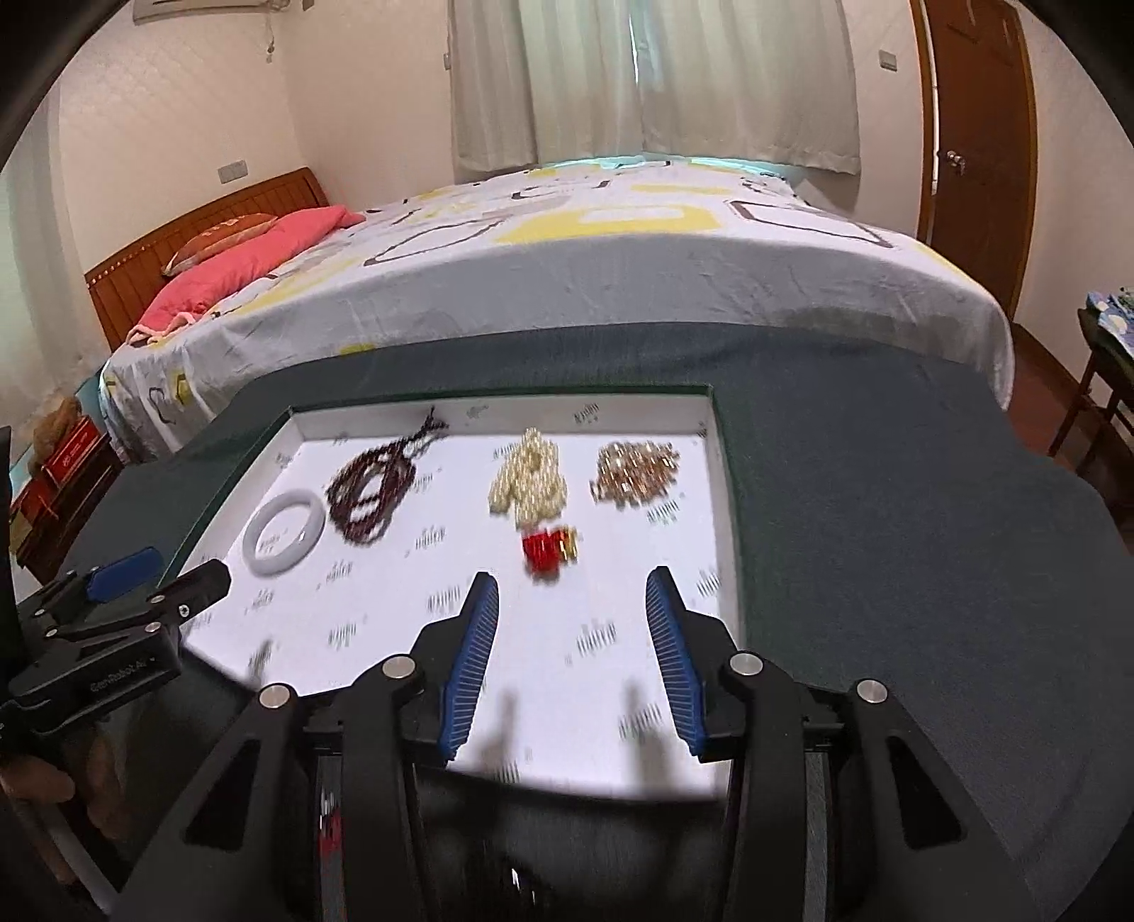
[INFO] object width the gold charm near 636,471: 4.3 centimetres
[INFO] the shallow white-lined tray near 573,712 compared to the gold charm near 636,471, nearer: the shallow white-lined tray
